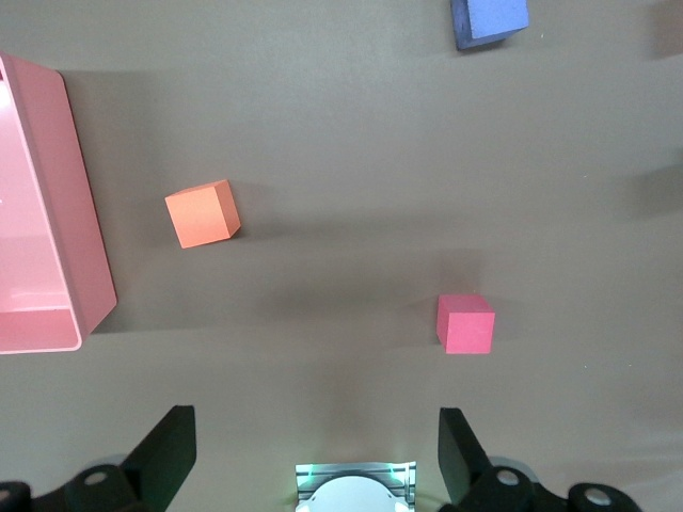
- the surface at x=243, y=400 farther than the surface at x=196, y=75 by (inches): 5.8
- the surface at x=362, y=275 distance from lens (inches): 22.2
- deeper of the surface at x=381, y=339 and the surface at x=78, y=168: surface at x=381, y=339
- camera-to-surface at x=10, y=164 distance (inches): 20.0
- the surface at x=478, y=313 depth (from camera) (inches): 20.5
